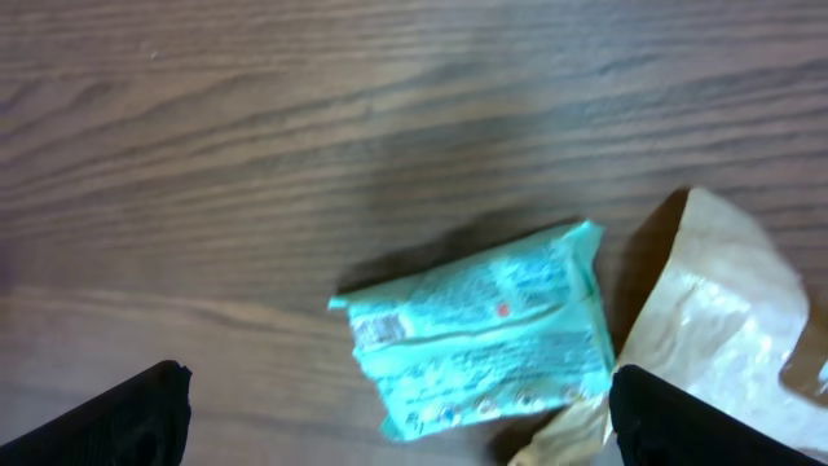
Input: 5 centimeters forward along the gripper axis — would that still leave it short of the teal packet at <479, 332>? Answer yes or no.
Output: yes
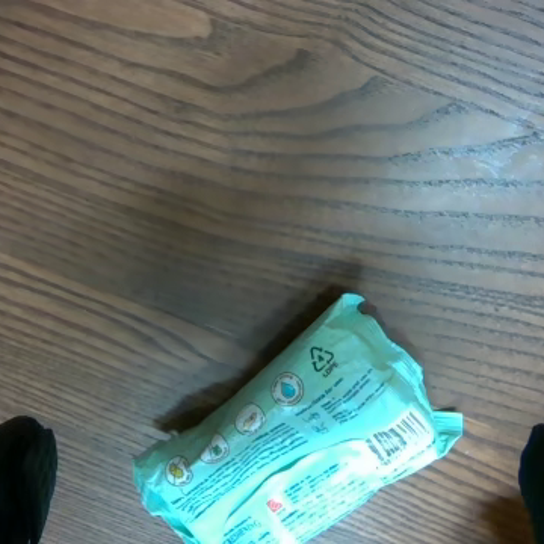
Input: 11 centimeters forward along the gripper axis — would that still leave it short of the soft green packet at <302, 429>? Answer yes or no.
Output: no
